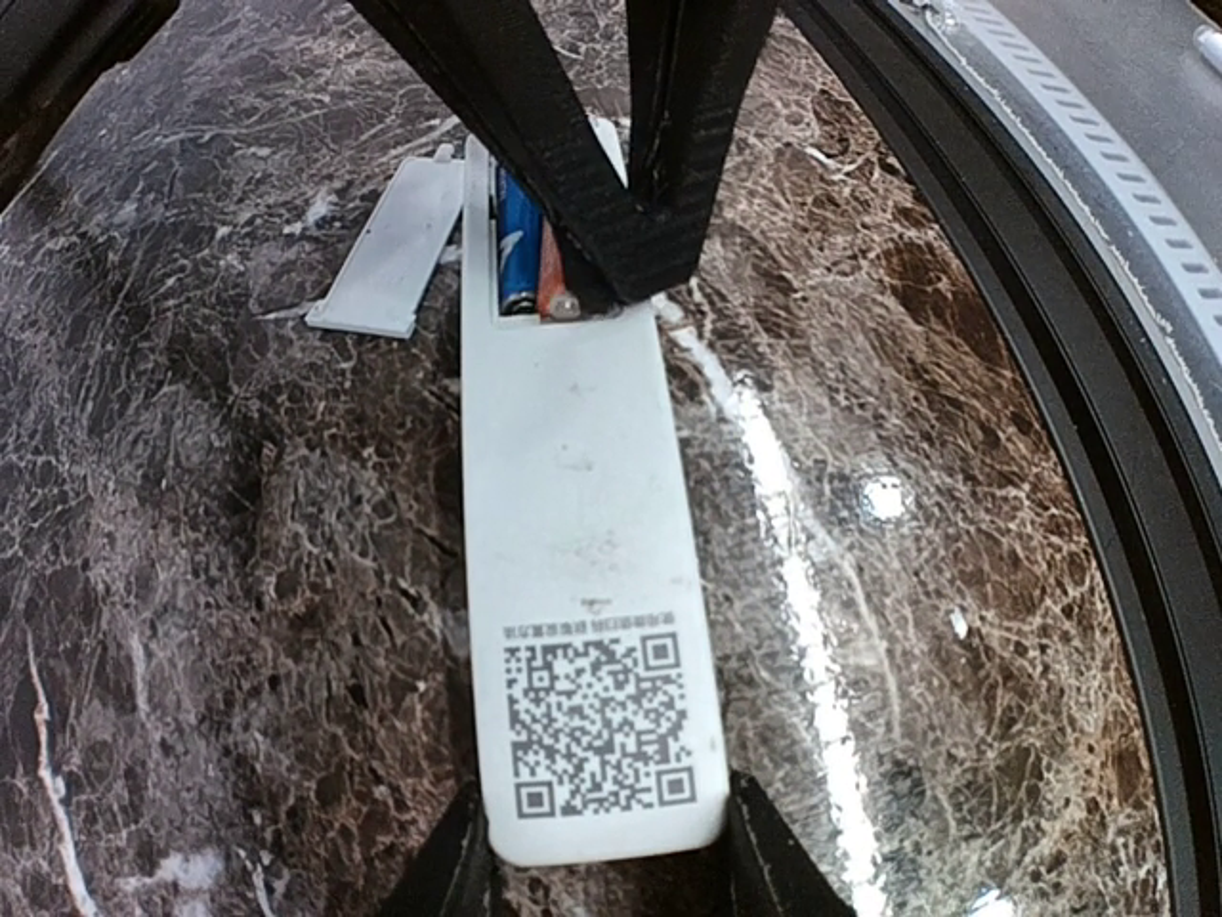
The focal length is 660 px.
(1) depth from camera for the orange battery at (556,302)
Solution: 11.6 cm
